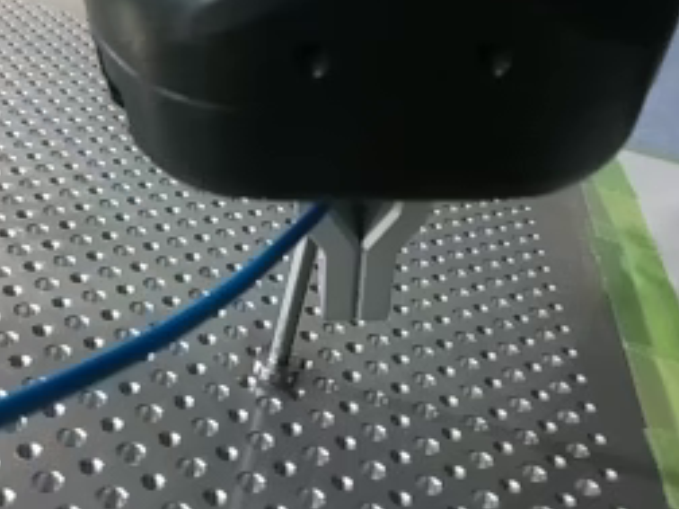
Give me the range from the camera to the rod at column 292, row 313.
(A) 5.9 centimeters (B) 30.2 centimeters (C) 17.5 centimeters (D) 10.1 centimeters
(B) 30.2 centimeters
What's the spatial distance between the spot at column 639, row 211 and the spot at column 472, row 429?
(A) 158.8 centimeters (B) 30.9 centimeters (C) 92.0 centimeters (D) 53.3 centimeters
(B) 30.9 centimeters
Which of these two is further from the camera: the spot at column 87, row 488, the spot at column 499, row 426?
(A) the spot at column 499, row 426 (B) the spot at column 87, row 488
(A) the spot at column 499, row 426
Can you tell me whether the spot at column 639, row 211 or the spot at column 383, row 494 is closer to the camera?
(A) the spot at column 383, row 494 (B) the spot at column 639, row 211
(A) the spot at column 383, row 494
What is the direct line distance between the rod at column 292, row 313 and the spot at column 499, row 426?
(A) 17.8 centimeters (B) 2.7 centimeters (C) 5.0 centimeters (D) 9.5 centimeters
(D) 9.5 centimeters
How far is it from the spot at column 305, row 343 over to the spot at column 383, row 494?
(A) 12.7 centimeters (B) 8.3 centimeters
(B) 8.3 centimeters
How far is the spot at column 206, row 286 from the spot at column 87, row 488?
(A) 12.7 centimeters (B) 6.0 centimeters (C) 26.7 centimeters
(A) 12.7 centimeters
